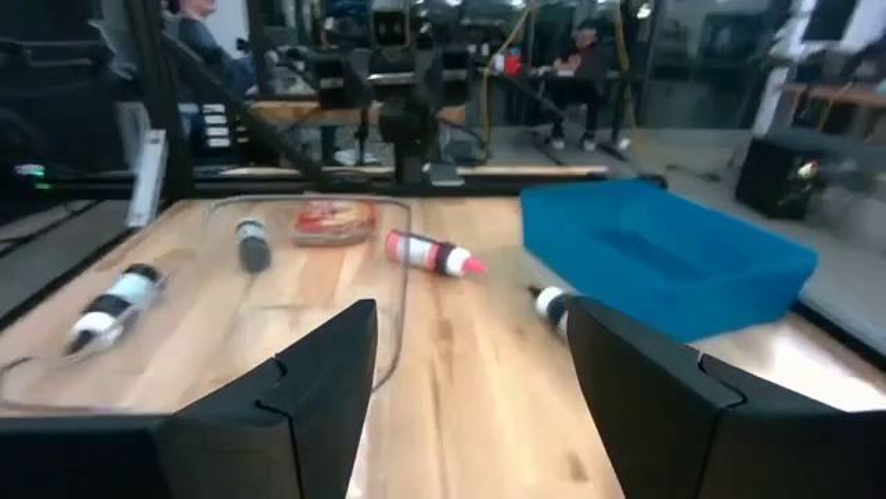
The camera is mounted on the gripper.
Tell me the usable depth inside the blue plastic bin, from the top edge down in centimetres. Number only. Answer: 6.2
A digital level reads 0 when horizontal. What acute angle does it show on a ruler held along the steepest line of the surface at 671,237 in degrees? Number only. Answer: 82
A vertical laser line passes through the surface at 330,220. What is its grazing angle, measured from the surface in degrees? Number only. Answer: 84
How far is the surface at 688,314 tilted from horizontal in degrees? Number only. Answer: 85
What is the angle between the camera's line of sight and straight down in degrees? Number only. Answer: 64
